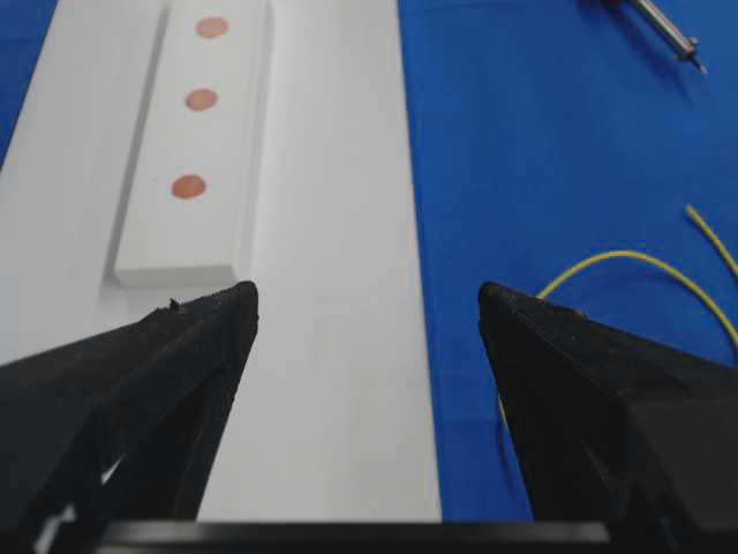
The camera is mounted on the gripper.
depth from camera for the solder located at 624,254
In m, please.
0.348
Is it pixel 474,180 or pixel 454,459 that's farther from the camera?
pixel 474,180
Distance of pixel 374,241 relative to the solder located at 624,254 in m?
0.125
How far would I have to move to get from pixel 261,263 to pixel 474,180 in a straight line in m?
0.124
I want to know how far pixel 374,241 is from the camera. In m, please.
0.388
Camera-wise, pixel 97,76 or pixel 261,263, which is closer?
pixel 261,263
